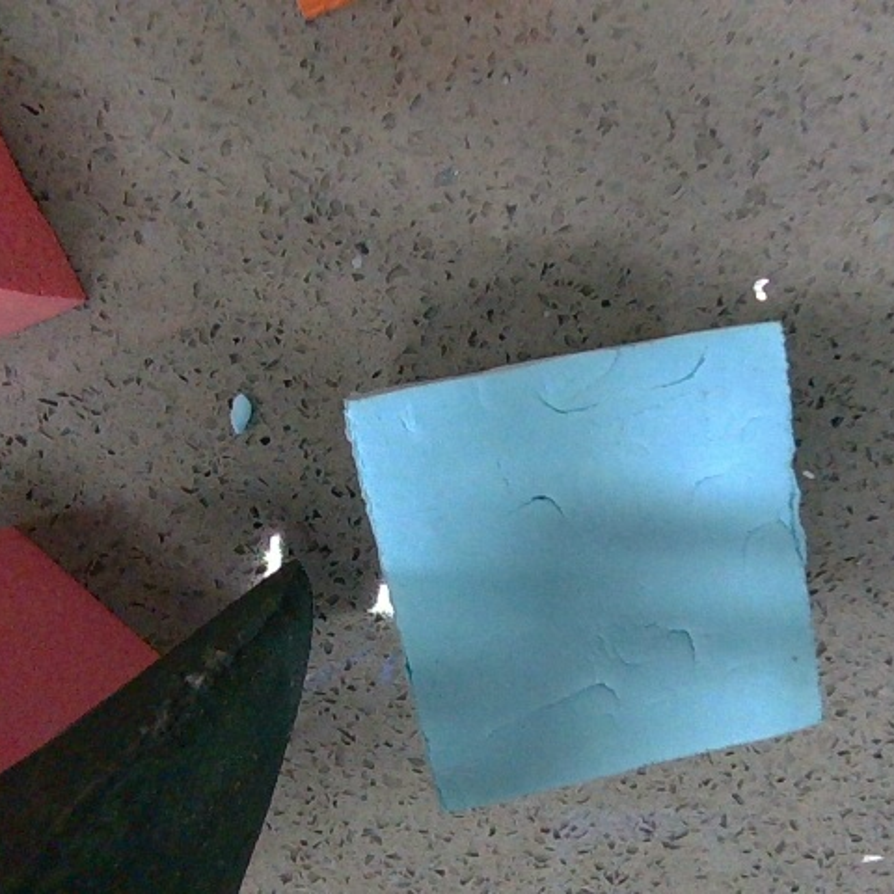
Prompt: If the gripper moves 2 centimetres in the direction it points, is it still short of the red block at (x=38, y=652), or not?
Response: nope

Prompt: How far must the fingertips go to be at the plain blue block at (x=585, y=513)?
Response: 1.2 centimetres

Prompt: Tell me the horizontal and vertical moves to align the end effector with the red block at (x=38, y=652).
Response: left by 9.3 centimetres and down by 2.0 centimetres

